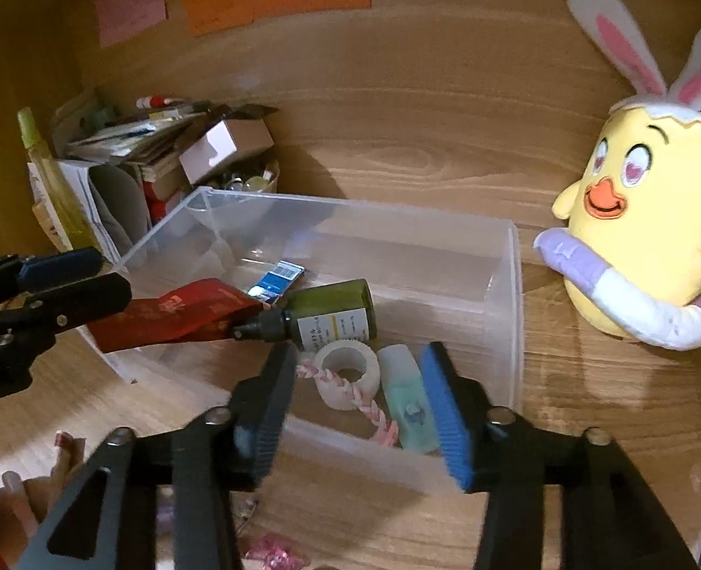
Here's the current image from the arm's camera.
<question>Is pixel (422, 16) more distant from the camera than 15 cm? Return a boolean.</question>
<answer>true</answer>
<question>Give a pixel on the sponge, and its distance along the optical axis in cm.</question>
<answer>sponge not found</answer>
